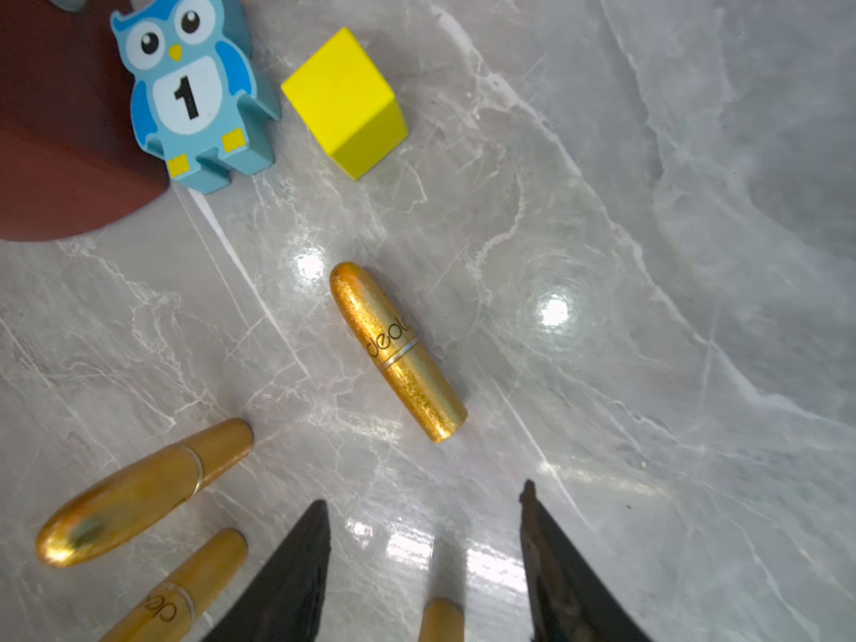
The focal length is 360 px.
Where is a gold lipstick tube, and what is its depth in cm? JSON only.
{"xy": [143, 491], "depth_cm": 11.0}
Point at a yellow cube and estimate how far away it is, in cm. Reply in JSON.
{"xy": [338, 92], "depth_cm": 12.3}
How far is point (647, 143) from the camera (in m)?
0.137
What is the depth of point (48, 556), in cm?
9.2
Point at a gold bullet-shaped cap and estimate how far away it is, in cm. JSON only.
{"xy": [389, 339], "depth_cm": 13.4}
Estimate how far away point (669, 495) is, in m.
0.139
